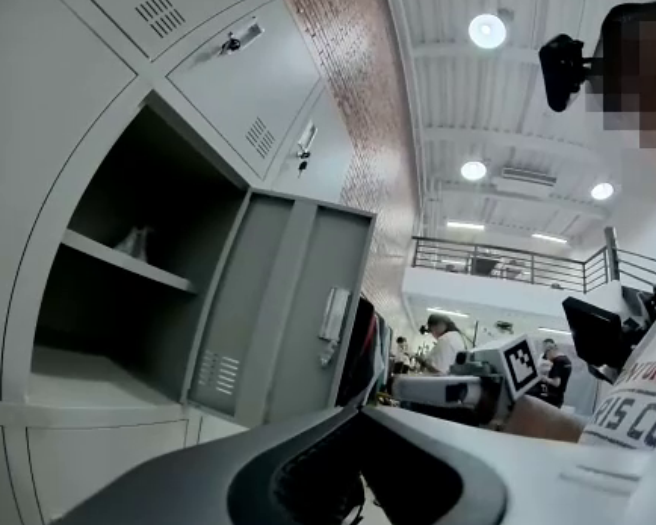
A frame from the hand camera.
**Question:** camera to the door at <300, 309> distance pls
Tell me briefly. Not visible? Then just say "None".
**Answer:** The range from the camera to the door at <300, 309> is 37.7 cm.

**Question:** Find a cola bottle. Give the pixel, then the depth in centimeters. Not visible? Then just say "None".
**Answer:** None

